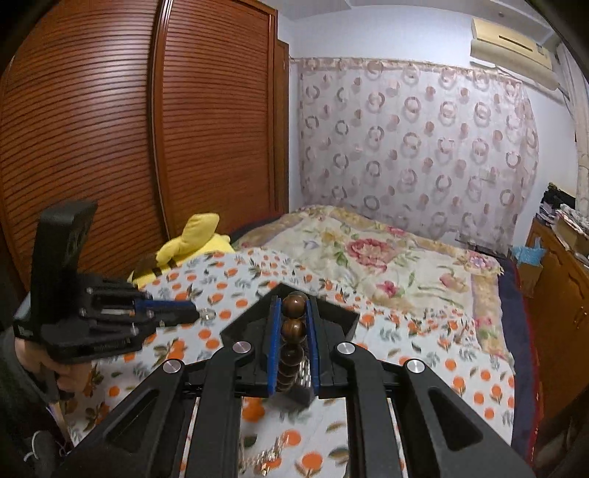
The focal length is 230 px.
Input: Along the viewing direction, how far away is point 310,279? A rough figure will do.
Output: 0.8 m
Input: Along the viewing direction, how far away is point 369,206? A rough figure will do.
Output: 2.0 m
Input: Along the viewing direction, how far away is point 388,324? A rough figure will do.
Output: 0.3 m
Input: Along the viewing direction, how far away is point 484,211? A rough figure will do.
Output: 1.4 m
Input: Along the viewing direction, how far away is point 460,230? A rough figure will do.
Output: 1.6 m
